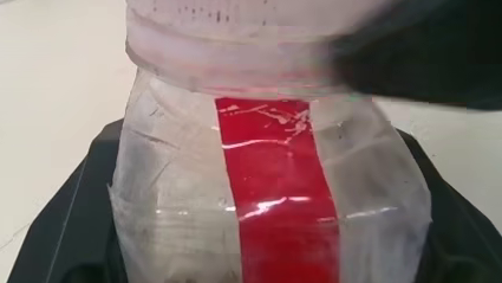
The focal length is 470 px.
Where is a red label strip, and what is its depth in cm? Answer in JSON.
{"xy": [279, 186], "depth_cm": 5.7}
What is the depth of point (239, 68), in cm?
6.1
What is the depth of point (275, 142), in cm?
6.0
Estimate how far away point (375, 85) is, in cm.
6.2
